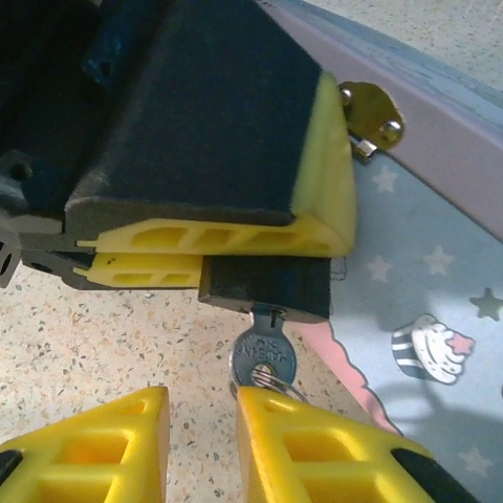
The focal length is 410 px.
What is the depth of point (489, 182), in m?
0.087
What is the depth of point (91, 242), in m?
0.074
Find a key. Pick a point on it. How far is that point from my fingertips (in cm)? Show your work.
Where the fingertips would meet: at (202, 408), depth ≈ 9.3 cm
Key: at (263, 345), depth ≈ 9.6 cm
Forward = object depth - fingertip depth = 9.6 - 9.3 = 0.3 cm
Right of the fingertips ≈ 1.4 cm
Down from the fingertips ≈ -1.4 cm
Straight-line distance = sqrt(forward^2 + right^2 + down^2) = sqrt(0.3^2 + 1.4^2 + (-1.4)^2) = 2.0 cm
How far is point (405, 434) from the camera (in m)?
0.104
